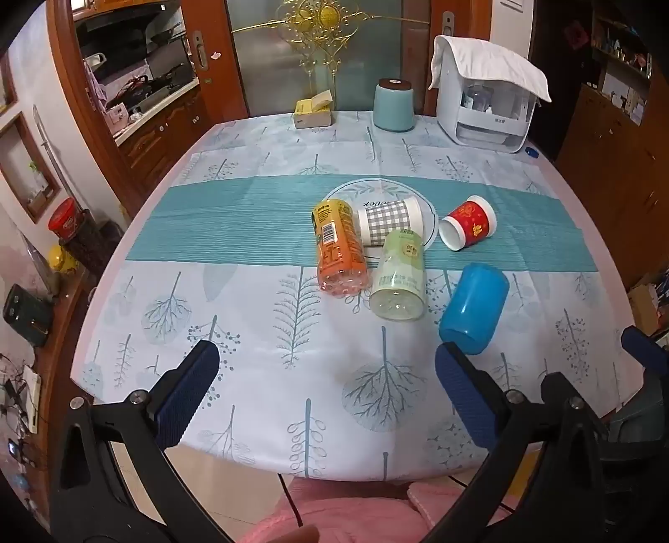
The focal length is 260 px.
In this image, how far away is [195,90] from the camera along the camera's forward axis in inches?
66.98

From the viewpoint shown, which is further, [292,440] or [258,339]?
[258,339]

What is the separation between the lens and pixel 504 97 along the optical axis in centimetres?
46.7

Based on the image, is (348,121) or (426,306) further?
(348,121)

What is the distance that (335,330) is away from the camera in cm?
31.2

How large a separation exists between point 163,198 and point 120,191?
1.021 m

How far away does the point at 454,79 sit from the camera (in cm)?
46.6

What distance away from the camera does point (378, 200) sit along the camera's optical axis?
45.5 cm

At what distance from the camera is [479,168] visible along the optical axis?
20.76 inches

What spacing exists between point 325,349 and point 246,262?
185 mm

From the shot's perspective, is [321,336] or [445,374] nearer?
[445,374]

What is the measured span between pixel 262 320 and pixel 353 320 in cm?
11.8

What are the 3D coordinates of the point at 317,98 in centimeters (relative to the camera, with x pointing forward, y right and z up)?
(67.8, -3.5, 51.9)

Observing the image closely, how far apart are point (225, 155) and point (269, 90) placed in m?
0.343

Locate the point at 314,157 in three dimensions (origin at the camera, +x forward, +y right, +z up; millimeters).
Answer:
(562, -34, 252)

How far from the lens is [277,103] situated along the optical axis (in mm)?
774

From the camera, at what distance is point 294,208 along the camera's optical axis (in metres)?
0.454

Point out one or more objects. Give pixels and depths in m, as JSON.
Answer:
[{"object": "red paper cup", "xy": [468, 224], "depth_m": 0.339}, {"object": "small yellow box", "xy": [312, 111], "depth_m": 0.640}, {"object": "round white plate", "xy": [431, 209], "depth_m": 0.437}, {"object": "orange bottle", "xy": [339, 251], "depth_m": 0.309}, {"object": "grey checked cup", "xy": [391, 222], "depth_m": 0.345}, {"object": "pale green bottle", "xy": [399, 278], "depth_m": 0.277}]
